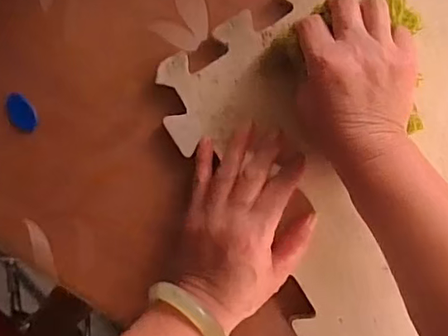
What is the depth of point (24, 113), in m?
0.418
